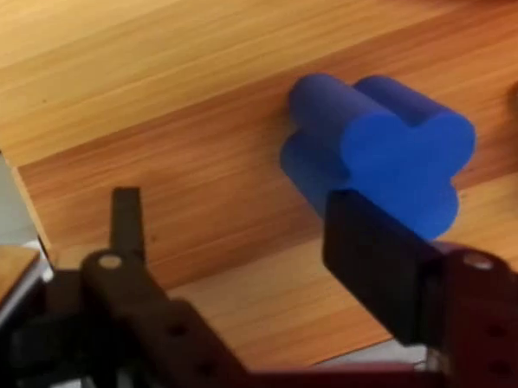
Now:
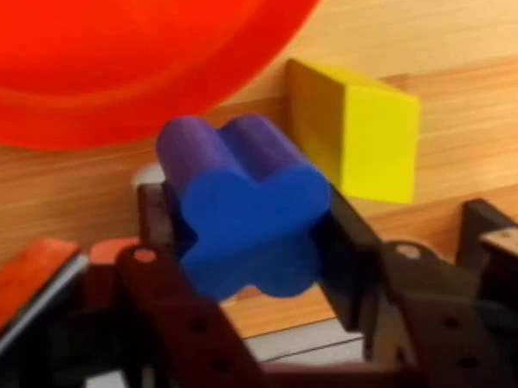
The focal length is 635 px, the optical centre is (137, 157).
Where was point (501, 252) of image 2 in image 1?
on the gripper
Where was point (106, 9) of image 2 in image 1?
out of view
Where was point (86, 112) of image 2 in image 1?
out of view
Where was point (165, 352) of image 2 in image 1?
on the gripper
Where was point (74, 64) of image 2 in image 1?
out of view
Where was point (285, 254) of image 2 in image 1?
moved
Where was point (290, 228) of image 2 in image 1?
moved
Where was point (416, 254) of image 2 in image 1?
on the gripper
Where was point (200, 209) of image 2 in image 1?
moved
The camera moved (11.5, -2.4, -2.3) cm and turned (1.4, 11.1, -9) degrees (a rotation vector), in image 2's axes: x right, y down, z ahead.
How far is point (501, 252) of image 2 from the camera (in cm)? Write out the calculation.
Match in image 1: it moves with the camera, so can't triangulate
Depth by eye ≈ 12.4 cm
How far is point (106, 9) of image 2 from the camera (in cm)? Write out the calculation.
Match in image 1: out of view, so can't triangulate
Depth by eye ≈ 21.5 cm
